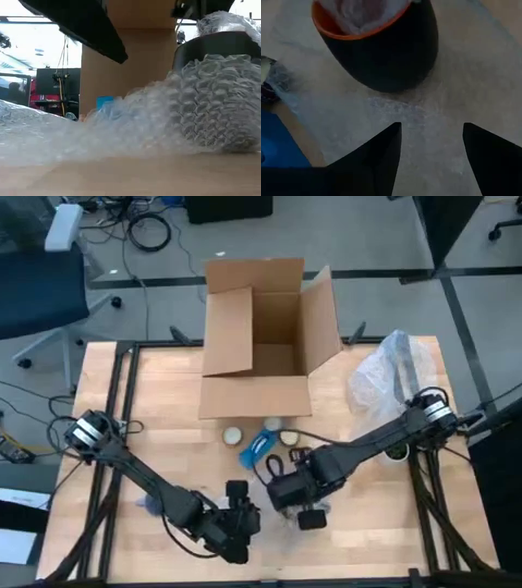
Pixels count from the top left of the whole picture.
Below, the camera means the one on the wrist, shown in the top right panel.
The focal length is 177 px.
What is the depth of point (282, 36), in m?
0.300
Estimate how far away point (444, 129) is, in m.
0.193
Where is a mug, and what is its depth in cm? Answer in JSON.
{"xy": [382, 46], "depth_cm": 14.4}
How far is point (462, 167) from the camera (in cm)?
17.6
